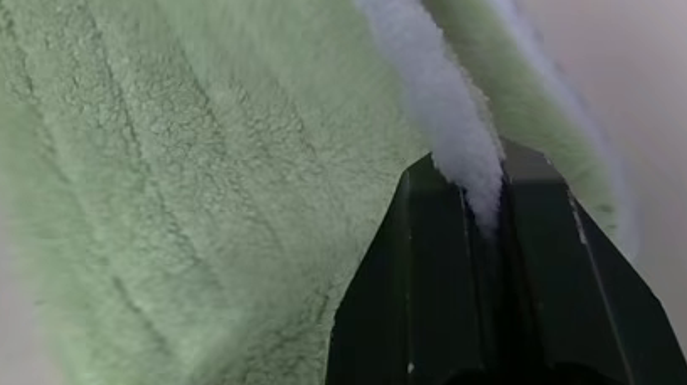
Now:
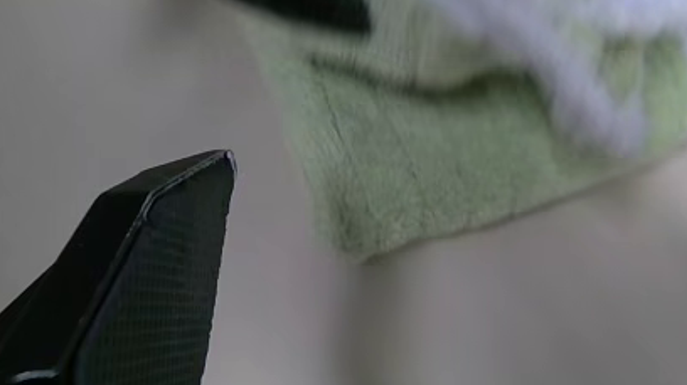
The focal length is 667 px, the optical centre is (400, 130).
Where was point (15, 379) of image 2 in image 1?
on the gripper
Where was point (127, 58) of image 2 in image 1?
out of view
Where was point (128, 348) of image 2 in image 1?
on the gripper
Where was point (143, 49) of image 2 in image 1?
out of view
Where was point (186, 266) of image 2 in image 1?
on the gripper
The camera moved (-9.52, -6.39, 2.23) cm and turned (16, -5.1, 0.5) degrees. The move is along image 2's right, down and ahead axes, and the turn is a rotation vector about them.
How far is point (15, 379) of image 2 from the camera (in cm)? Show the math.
Same point in image 1: it moves with the camera, so can't triangulate
Depth ~ 5.5 cm
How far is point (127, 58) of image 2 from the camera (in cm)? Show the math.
Same point in image 1: out of view, so can't triangulate
Depth ~ 17.6 cm
